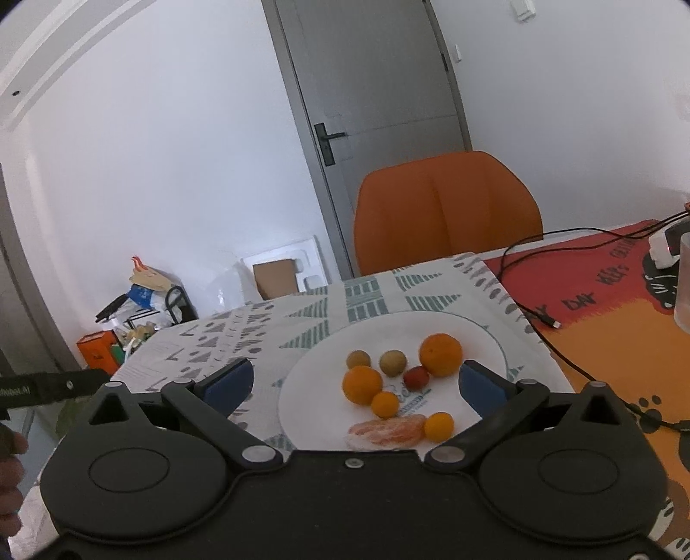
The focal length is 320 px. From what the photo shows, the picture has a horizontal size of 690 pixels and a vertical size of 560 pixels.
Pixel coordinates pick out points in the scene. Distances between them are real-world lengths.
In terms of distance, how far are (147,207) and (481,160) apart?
1842mm

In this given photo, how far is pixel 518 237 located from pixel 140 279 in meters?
1.985

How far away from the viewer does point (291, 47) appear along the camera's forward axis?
1.335 meters

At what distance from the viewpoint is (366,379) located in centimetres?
28.2

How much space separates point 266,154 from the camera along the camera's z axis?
1.574 m

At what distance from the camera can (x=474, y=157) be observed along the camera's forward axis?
0.757m

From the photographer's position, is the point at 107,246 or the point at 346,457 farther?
the point at 107,246

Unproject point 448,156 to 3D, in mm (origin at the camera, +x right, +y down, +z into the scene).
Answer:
(251, -340, 784)

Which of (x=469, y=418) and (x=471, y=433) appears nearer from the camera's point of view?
(x=471, y=433)

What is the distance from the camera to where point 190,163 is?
1566 millimetres

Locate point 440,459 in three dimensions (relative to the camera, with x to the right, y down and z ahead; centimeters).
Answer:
(1.7, 3.4, 5.5)

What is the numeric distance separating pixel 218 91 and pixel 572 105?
1.649 m

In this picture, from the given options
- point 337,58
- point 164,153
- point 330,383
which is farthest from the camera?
point 164,153

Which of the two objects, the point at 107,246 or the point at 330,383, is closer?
the point at 330,383

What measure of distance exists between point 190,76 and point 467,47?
57.63 inches

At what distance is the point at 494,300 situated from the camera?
1.218 feet

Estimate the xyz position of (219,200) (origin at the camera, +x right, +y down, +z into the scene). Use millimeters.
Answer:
(-760, -470, 1661)

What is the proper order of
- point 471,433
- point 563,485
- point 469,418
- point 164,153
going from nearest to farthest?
point 563,485 → point 471,433 → point 469,418 → point 164,153

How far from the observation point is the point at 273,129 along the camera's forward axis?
1521 millimetres

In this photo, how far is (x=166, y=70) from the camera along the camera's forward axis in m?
1.324

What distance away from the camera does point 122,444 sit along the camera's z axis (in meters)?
0.048

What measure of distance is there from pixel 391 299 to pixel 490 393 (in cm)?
36.6

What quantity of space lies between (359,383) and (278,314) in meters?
0.277
